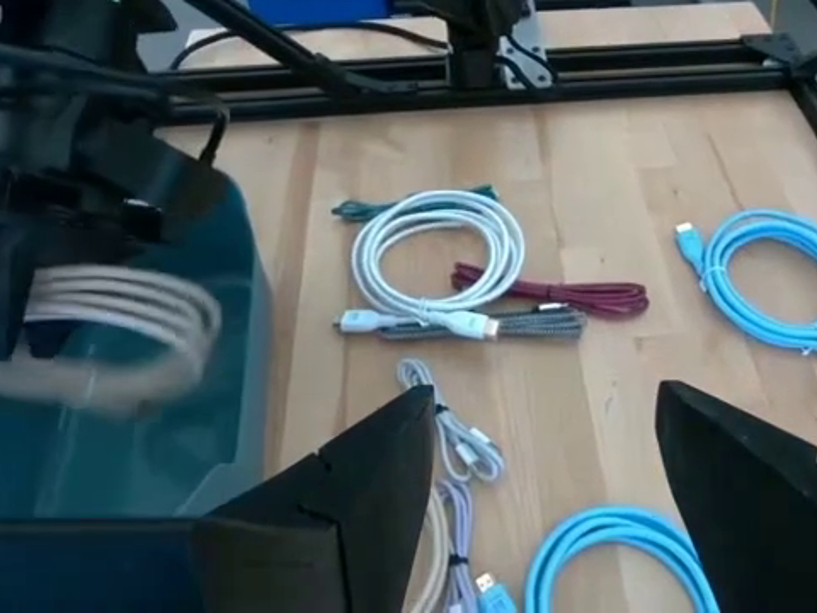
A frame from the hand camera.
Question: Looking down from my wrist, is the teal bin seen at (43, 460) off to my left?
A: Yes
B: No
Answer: A: Yes

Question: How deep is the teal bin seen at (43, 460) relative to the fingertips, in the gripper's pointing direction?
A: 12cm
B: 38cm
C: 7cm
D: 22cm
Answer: D: 22cm

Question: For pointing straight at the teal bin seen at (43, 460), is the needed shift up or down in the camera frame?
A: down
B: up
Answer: A: down

